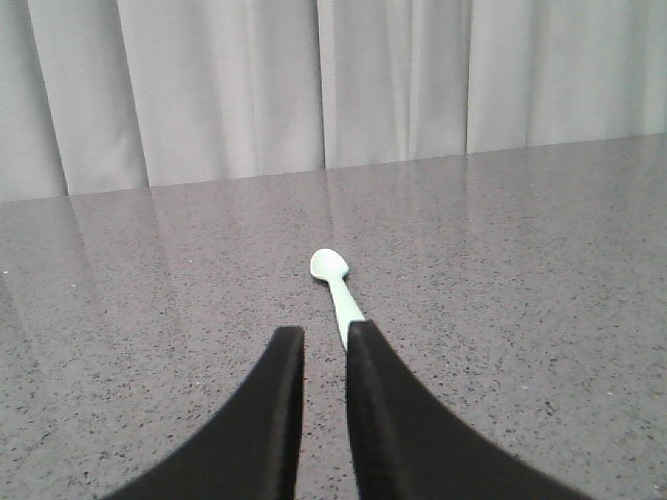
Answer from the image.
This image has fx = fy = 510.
Hey, which is nearer the camera, the spot at (546, 222) or the spot at (283, 425)?

The spot at (283, 425)

Distance from the spot at (17, 310) to the spot at (66, 45)? Use millimetres.

About 434 millimetres

In terms of distance to the camera, which is greater: the spot at (17, 310) or the spot at (144, 176)?

The spot at (144, 176)

Depth estimate for the spot at (615, 355), please. Use millimetres.

About 319 millimetres

what is distance of the spot at (263, 450) to the camera
Use millimetres.

About 70 millimetres

